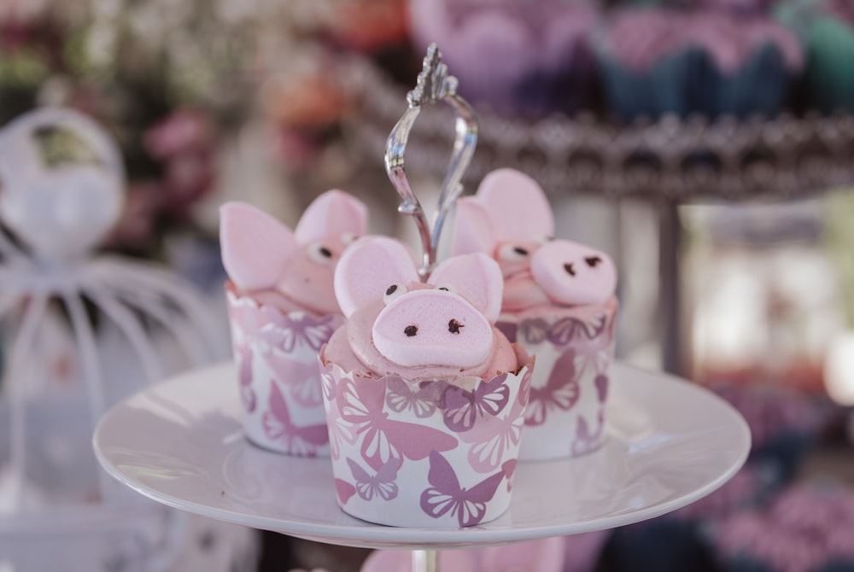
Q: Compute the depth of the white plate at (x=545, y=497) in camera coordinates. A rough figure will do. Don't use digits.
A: five hundred twenty-one millimetres
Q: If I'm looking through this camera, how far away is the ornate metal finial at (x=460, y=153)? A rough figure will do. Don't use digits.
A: five hundred forty-eight millimetres
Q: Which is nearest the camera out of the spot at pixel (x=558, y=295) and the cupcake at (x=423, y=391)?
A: the cupcake at (x=423, y=391)
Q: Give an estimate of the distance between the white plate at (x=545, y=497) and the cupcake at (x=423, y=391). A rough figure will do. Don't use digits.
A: sixty-six millimetres
